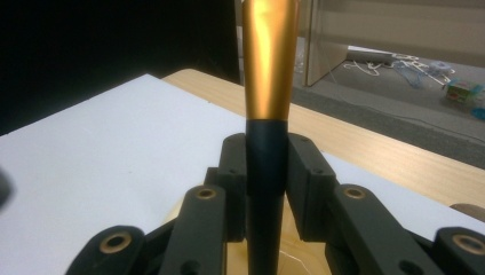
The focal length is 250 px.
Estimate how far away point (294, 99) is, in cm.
173.4
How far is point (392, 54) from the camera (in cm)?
199.6
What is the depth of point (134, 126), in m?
0.368
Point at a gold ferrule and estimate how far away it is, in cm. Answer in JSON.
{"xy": [270, 15], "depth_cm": 7.6}
